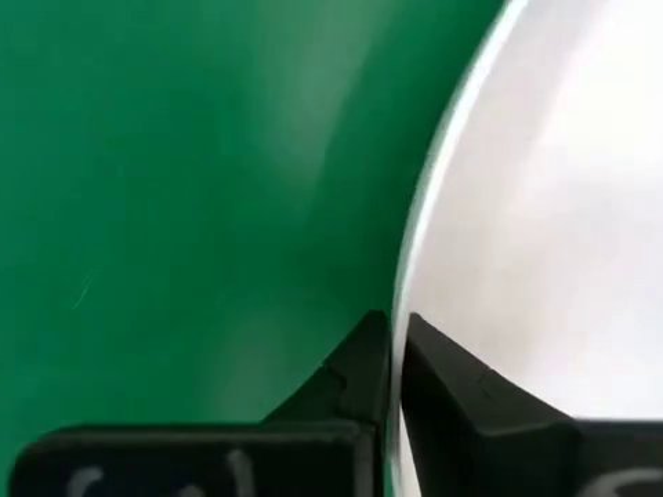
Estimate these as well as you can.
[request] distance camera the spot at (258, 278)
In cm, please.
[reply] Around 11.9 cm.
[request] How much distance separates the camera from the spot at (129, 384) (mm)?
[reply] The depth is 117 mm.
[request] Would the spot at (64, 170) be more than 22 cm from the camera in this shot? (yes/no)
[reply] no
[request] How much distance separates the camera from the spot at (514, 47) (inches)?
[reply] Maybe 4.2 in.
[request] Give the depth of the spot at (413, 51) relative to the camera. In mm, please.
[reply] Depth: 115 mm.
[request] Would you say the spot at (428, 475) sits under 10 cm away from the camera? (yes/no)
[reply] yes
